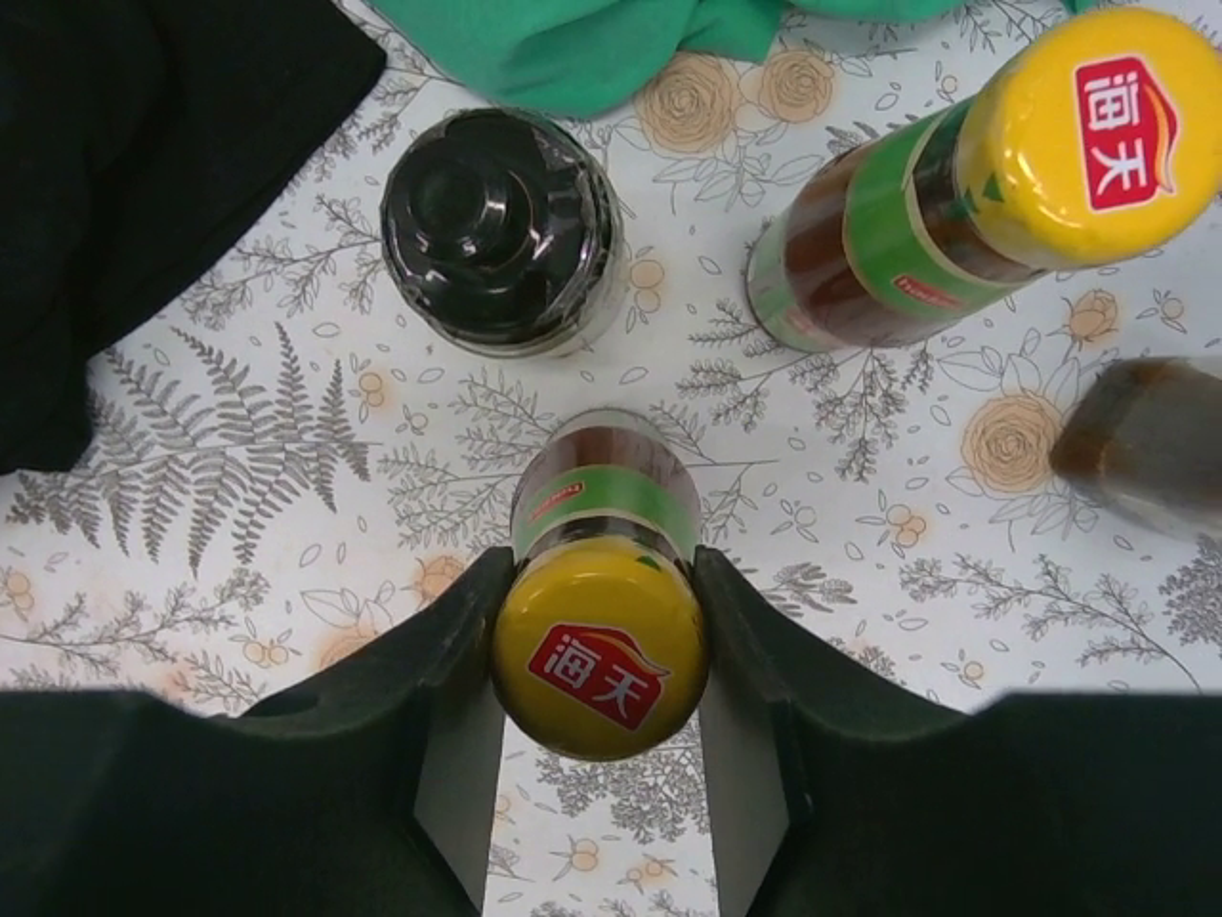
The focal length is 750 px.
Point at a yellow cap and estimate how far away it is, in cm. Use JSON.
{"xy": [600, 658], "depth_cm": 10.9}
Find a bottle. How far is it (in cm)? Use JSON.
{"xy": [503, 230], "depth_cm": 15.9}
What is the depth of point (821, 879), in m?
0.061
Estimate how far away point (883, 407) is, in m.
0.290
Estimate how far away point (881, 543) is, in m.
0.297
